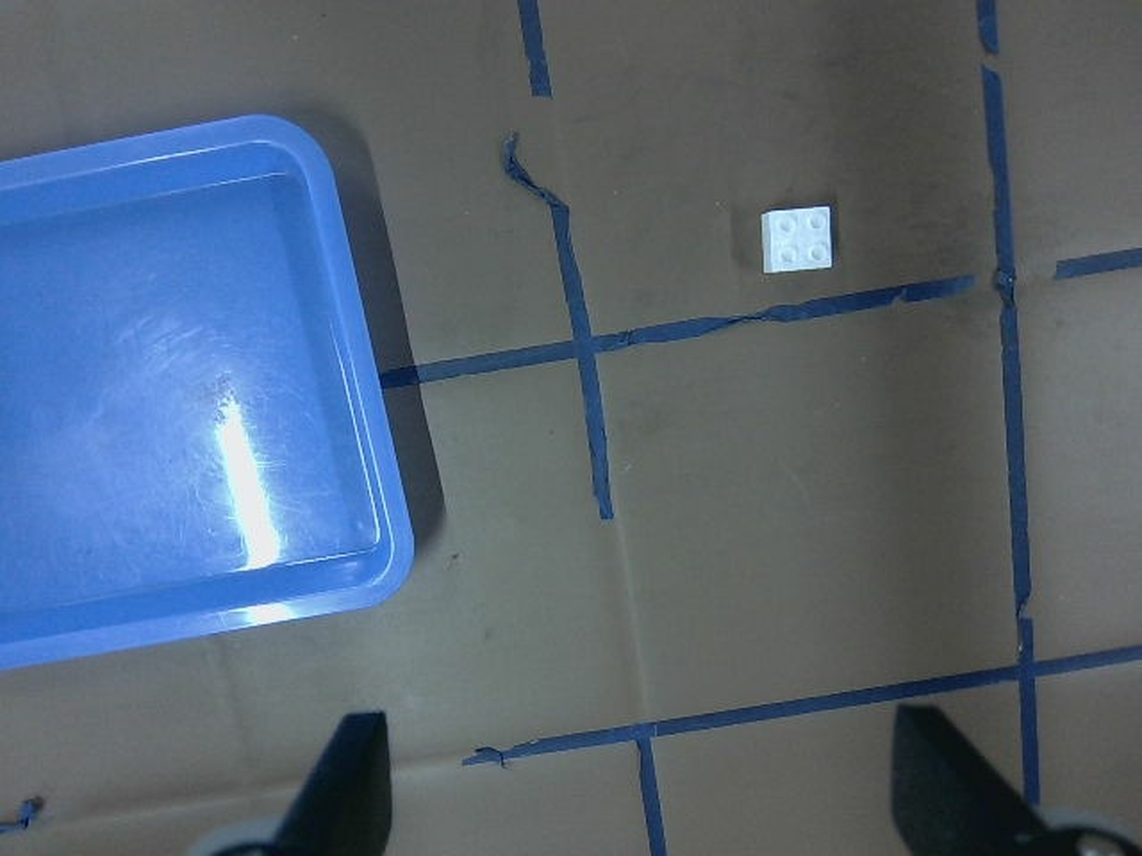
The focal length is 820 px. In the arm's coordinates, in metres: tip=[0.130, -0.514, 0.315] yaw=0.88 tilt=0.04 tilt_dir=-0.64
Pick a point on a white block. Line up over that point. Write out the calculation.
White block: pixel (794, 232)
Spot straight below the gripper: (596, 457)
Gap right in the image ≈ 0.105 m
Gap up in the image ≈ 0.123 m
Image right, in the arm's axes = (cos(yaw), sin(yaw)) = (cos(0.88), sin(0.88)) = (0.637, 0.771)
Image up, in the arm's axes = (-sin(yaw), cos(yaw)) = (-0.771, 0.637)
Move = gap right · image right + gap up · image up = 0.105 · (0.637, 0.771) + 0.123 · (-0.771, 0.637) = (-0.028, 0.159) m
New position = tip + move = (0.130, -0.514) + (-0.028, 0.159) = (0.102, -0.355) m
Length of the move = √((-0.028)² + 0.159²) = 0.161 m
Lined up already (within 0.02 m)? 0.161 ≥ 0.02, so no
